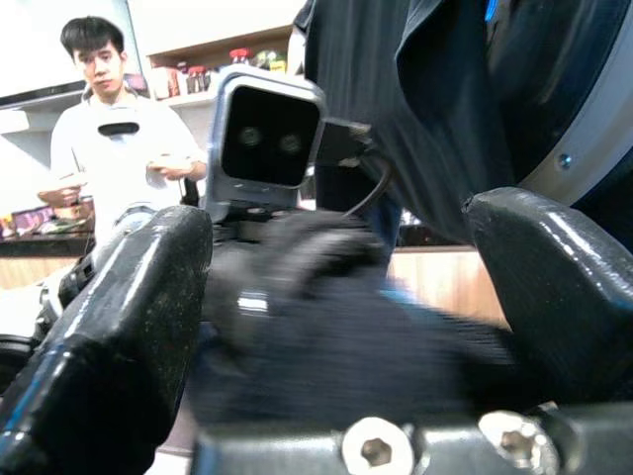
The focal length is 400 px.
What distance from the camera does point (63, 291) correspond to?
286mm

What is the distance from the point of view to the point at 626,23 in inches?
8.09

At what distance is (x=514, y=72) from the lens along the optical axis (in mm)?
252

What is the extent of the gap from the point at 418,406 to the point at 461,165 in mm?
205

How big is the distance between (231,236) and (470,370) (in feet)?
0.367

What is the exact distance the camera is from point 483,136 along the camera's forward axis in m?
0.245

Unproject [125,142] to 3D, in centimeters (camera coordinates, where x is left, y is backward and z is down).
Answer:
(61.1, -127.2, -28.3)

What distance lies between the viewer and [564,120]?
24.5 centimetres

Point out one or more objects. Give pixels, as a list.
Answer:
- white shirt [120, 148]

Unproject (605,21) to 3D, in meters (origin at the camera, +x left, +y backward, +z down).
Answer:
(-0.156, -0.214, -0.113)

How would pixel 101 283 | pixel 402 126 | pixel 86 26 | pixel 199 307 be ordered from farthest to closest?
pixel 86 26 → pixel 402 126 → pixel 199 307 → pixel 101 283

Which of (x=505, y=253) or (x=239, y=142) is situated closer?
(x=505, y=253)

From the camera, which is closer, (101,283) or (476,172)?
(101,283)

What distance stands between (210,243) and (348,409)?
0.152ft

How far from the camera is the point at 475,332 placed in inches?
3.52

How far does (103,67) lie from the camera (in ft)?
3.585

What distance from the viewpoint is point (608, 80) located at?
217 millimetres

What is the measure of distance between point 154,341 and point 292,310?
3.5 centimetres
